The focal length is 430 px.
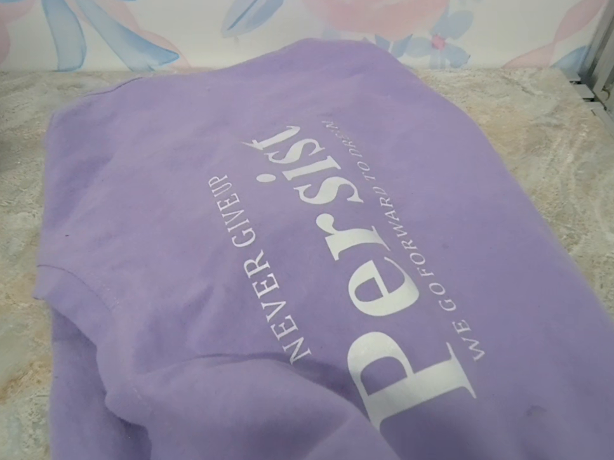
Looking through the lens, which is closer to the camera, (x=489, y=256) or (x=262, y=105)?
(x=489, y=256)

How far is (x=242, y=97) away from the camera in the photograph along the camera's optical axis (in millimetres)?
327

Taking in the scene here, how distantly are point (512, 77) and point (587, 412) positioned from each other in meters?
0.31

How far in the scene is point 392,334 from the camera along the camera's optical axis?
6.92 inches

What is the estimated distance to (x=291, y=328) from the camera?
0.19 meters

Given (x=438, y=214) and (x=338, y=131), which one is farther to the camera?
(x=338, y=131)

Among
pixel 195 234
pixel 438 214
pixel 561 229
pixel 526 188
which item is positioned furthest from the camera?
pixel 526 188

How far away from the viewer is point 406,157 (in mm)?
278

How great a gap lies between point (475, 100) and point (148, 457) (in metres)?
0.34

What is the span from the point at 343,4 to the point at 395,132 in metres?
0.17

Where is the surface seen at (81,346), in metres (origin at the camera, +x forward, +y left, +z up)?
(0.210, 0.109, -0.053)

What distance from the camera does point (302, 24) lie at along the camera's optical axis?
16.17 inches

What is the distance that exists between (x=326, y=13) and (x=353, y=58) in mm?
80

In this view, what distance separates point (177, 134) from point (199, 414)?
0.18 meters

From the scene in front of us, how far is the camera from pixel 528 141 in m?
0.32

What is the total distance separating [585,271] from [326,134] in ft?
0.57

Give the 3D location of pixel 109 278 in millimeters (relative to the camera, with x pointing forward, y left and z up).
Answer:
(215, 97, -23)

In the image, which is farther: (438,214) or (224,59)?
(224,59)

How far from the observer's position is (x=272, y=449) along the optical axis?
149mm

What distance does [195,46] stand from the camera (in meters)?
0.42

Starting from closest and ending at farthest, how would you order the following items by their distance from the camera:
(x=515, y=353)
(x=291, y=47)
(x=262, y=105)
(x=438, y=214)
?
(x=515, y=353), (x=438, y=214), (x=262, y=105), (x=291, y=47)

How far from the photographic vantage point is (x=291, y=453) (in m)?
0.14

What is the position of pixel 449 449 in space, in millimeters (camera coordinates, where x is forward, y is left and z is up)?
(152, -53, -76)
